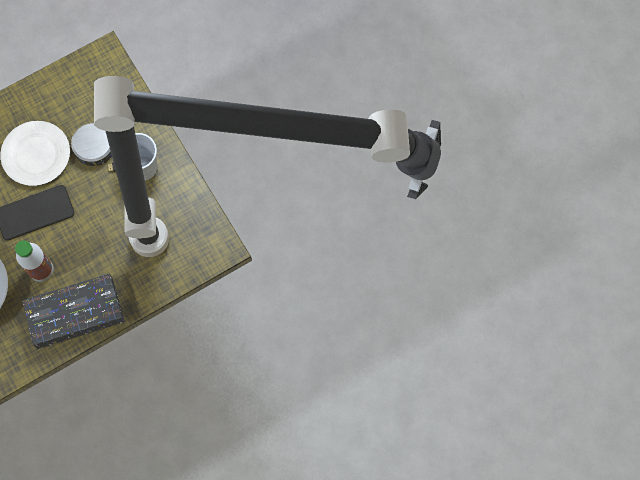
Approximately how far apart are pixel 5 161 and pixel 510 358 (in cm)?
146.1

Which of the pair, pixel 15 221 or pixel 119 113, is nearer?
pixel 119 113

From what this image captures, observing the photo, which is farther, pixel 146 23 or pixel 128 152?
pixel 146 23

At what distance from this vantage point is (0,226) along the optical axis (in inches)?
93.83

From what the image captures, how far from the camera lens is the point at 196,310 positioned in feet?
10.603

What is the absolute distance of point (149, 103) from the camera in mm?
1739

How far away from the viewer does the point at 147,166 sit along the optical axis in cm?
233.1

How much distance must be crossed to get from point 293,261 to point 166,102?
1557 millimetres

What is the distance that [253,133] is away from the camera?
177.7 cm

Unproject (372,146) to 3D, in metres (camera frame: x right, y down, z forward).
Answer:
(0.079, -0.141, 1.806)

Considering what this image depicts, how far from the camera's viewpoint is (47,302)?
2307 mm

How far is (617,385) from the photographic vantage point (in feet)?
10.397

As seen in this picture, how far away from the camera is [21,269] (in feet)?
7.761

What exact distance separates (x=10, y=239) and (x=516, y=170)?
1530 mm

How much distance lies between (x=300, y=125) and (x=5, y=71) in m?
1.909

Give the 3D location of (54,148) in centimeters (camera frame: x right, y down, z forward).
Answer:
(-54.2, -18.7, 243.7)

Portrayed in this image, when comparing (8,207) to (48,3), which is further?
(48,3)
